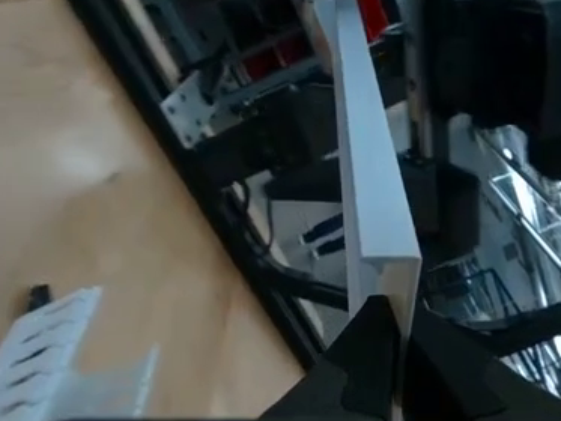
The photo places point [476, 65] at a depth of twenty centimetres.
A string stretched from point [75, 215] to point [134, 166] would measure eleven centimetres.
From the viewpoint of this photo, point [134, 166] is forty-three centimetres away.
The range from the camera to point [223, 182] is fifty-two centimetres.
